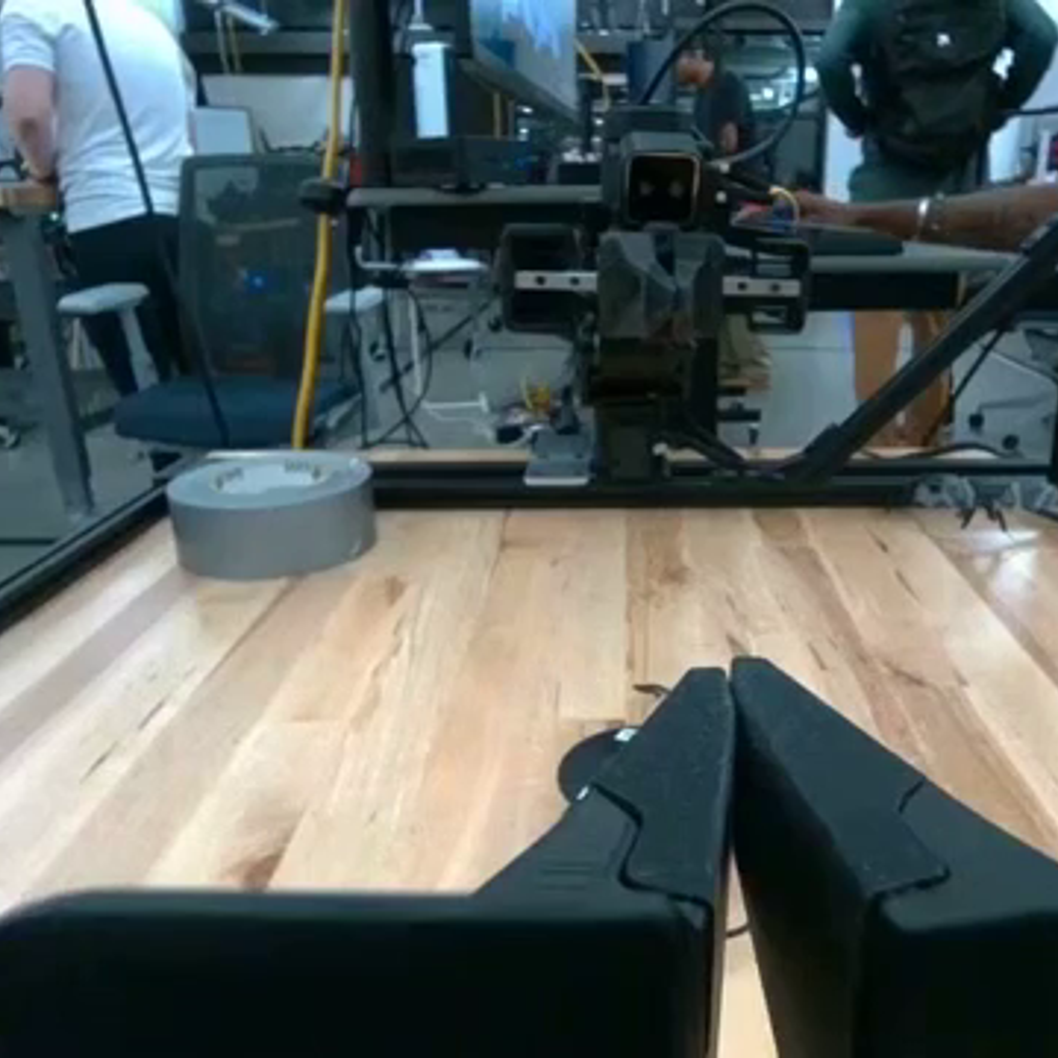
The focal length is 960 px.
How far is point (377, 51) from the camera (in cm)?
109.5
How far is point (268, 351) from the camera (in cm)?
204.6
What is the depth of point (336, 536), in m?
0.672
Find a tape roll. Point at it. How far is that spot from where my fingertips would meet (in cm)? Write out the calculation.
Where the fingertips would meet: at (739, 704), depth: about 11.0 cm
Tape roll: at (274, 509), depth: about 64.6 cm
Forward = object depth - fingertip depth = 64.6 - 11.0 = 53.6 cm
Right of the fingertips: about -26.6 cm
Down from the fingertips: about -3.8 cm
Distance = sqrt(forward^2 + right^2 + down^2) = sqrt(53.6^2 + (-26.6)^2 + (-3.8)^2) = 60.0 cm
